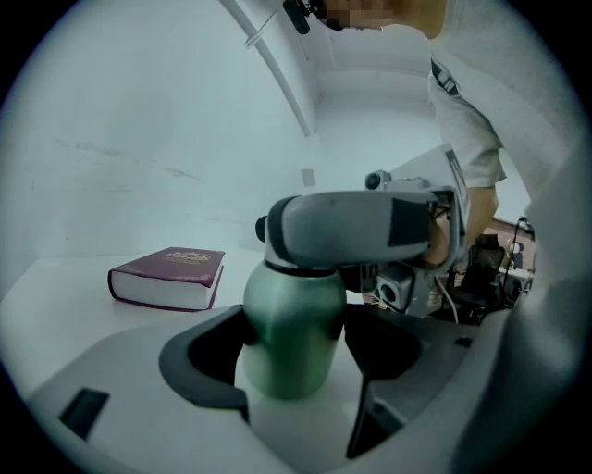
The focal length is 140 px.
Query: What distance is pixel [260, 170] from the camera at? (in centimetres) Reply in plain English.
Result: Close to 84.7 centimetres.
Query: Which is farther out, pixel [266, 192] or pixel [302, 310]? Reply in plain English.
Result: Pixel [266, 192] is the more distant one.
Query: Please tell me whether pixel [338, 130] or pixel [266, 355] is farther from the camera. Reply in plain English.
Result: Looks like pixel [338, 130].
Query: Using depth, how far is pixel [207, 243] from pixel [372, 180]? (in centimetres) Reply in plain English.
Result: Best guess: 63.9 centimetres.
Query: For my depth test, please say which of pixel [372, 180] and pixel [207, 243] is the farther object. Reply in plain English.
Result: It would be pixel [207, 243].
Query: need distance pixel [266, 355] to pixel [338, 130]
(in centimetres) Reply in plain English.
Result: Straight line: 229.8 centimetres.
